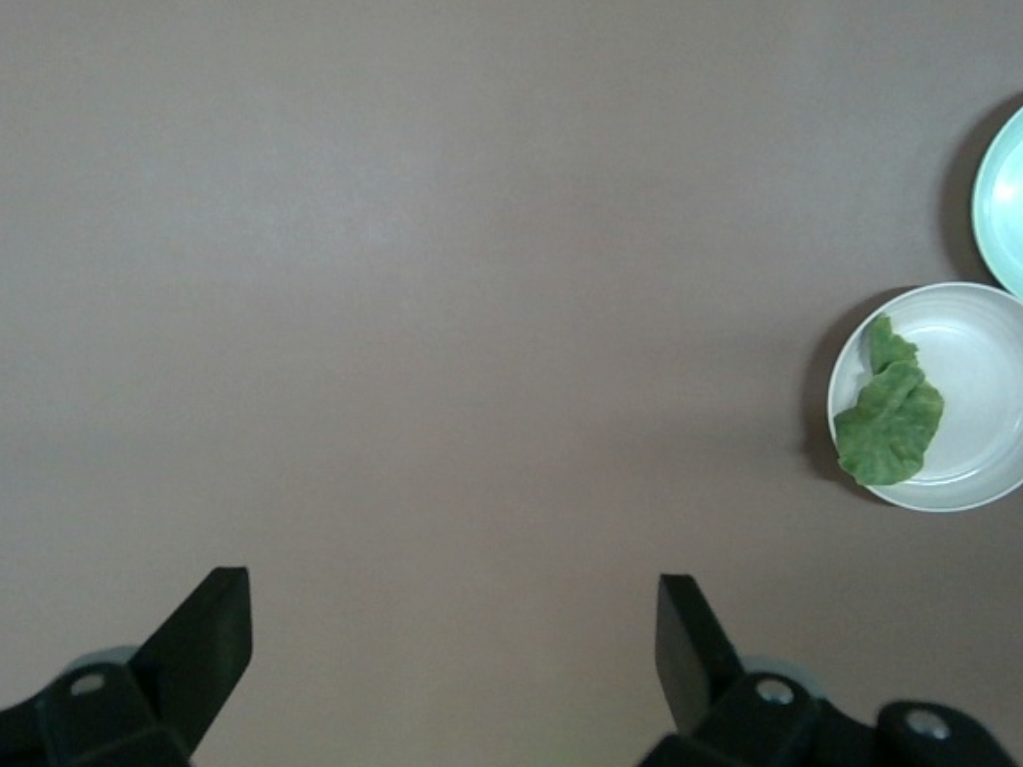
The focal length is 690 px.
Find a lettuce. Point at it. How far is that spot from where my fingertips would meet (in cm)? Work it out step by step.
Where the fingertips would meet: pixel (454, 608), depth: about 16.4 cm
Lettuce: pixel (888, 418), depth: about 58.1 cm
Forward = object depth - fingertip depth = 58.1 - 16.4 = 41.7 cm
Right of the fingertips: about 34.0 cm
Down from the fingertips: about -0.2 cm
Distance = sqrt(forward^2 + right^2 + down^2) = sqrt(41.7^2 + 34.0^2 + (-0.2)^2) = 53.8 cm
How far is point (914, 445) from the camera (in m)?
0.588
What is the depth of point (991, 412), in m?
0.591
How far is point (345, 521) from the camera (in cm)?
64.4
